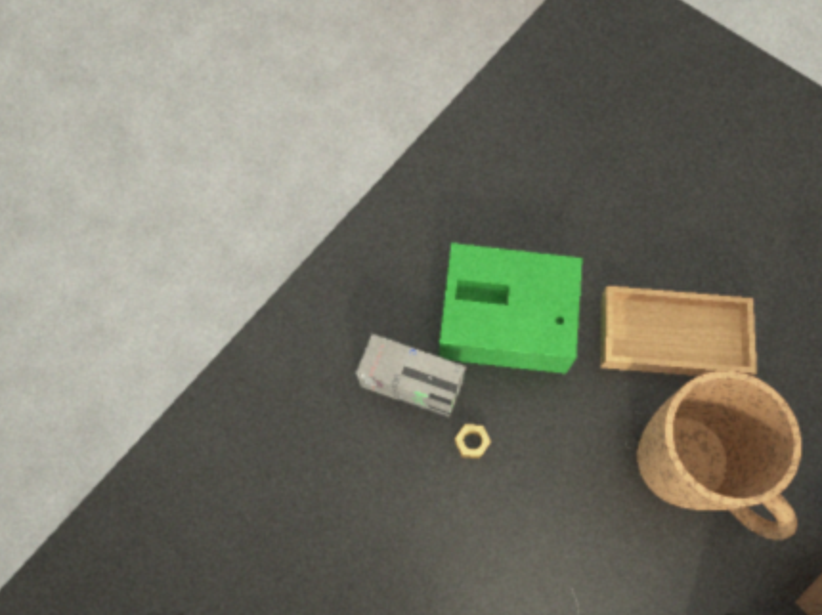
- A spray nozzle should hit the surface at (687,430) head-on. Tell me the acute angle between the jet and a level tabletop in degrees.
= 89
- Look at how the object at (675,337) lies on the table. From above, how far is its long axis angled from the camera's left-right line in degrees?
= 5
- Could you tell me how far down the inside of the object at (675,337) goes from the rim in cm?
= 1.1
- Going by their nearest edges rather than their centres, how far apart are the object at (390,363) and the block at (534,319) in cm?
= 0.9
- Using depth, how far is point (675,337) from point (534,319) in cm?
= 10.5
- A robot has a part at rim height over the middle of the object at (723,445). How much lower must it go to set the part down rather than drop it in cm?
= 7.3
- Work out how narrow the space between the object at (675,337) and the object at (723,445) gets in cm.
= 2.5
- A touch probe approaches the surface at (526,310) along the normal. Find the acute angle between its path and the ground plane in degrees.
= 90
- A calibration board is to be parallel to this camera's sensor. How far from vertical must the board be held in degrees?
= 68
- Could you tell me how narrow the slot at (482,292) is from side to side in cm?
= 1.4
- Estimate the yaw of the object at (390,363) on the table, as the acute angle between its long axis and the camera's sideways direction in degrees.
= 21
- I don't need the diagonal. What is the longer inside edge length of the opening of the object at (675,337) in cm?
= 9.1
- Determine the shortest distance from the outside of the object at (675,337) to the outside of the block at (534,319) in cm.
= 2.1
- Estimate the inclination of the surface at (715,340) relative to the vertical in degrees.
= 90
